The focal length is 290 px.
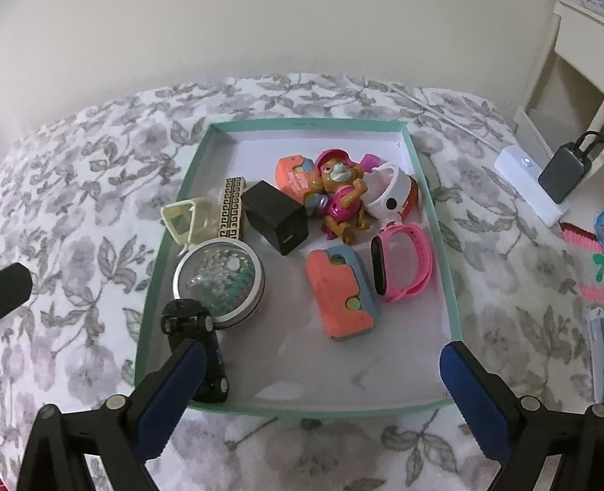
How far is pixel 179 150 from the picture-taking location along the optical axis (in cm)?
33.5

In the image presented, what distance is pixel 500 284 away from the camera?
21.9cm

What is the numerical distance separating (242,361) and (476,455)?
196 mm

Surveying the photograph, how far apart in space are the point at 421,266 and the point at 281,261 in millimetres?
115

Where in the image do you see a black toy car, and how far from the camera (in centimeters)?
[215, 366], 16.4 centimeters

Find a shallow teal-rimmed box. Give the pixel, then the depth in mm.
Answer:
(311, 123), 309 mm

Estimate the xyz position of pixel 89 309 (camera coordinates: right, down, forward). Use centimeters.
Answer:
(-21.1, 6.0, 22.1)

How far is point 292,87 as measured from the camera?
0.406 metres

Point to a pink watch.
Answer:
(402, 261)

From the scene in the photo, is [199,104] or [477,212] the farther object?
[199,104]

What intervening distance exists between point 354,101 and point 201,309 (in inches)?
14.03

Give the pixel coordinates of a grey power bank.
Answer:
(563, 174)

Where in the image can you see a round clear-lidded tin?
(222,279)

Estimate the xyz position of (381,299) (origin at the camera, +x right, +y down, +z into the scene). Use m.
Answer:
(0.061, 0.042, 0.214)

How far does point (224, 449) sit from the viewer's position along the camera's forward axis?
161 millimetres

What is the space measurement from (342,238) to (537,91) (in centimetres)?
53.8

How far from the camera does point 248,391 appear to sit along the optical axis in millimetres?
183

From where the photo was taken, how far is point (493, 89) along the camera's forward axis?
395 millimetres

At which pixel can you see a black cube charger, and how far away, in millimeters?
(276, 216), 211 millimeters

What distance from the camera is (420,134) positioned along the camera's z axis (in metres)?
0.334

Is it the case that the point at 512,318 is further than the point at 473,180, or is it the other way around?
the point at 473,180

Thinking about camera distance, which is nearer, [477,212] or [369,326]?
[369,326]

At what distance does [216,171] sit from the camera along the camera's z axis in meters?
0.303
